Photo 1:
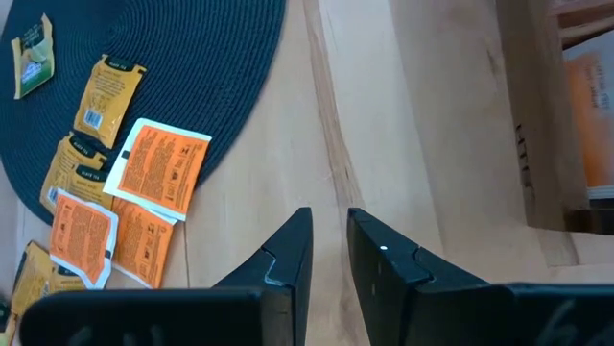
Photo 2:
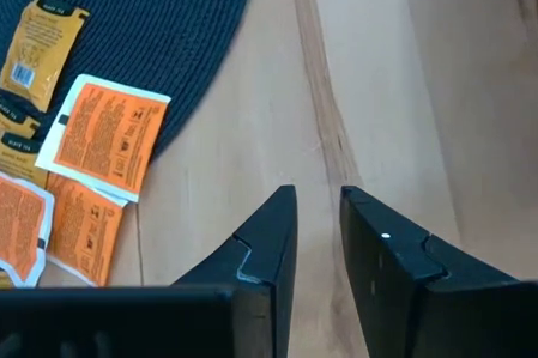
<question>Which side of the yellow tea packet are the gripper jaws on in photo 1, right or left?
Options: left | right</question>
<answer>right</answer>
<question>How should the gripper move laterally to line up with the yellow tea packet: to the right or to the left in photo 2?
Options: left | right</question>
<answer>left</answer>
